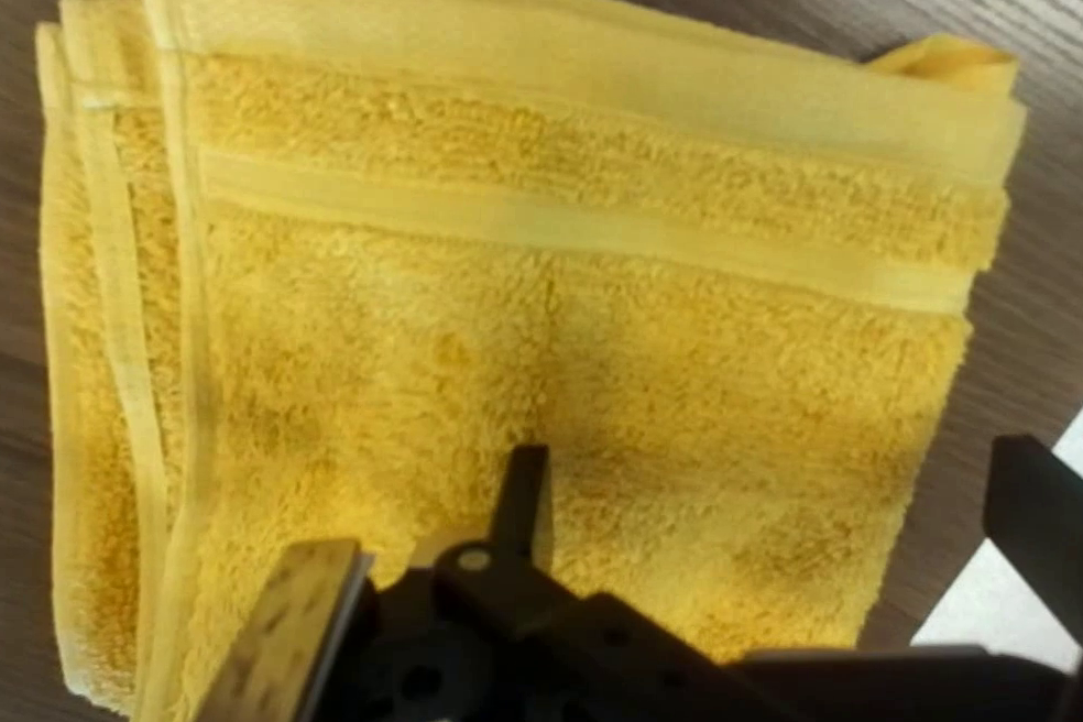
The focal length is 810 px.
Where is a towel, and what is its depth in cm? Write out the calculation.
Pixel: (614, 353)
Edges: (50, 375), (963, 355)
Span in the image = sqrt((963 - 50)**2 + (375 - 355)**2) = 913 px
Real span ~ 17.8 cm
Distance from the camera = focal length * real span / span in the image = 810 * 17.8 / 913 = 15.8 cm
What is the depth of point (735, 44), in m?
0.141
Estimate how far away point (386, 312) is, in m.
0.150
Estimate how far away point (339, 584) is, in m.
0.104
